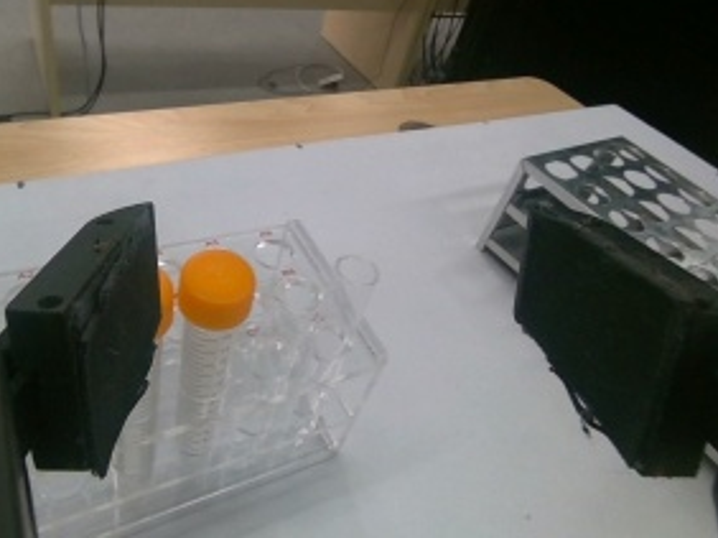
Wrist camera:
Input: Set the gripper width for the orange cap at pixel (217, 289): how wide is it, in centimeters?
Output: 2 centimeters
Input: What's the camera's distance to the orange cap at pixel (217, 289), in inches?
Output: 6 inches
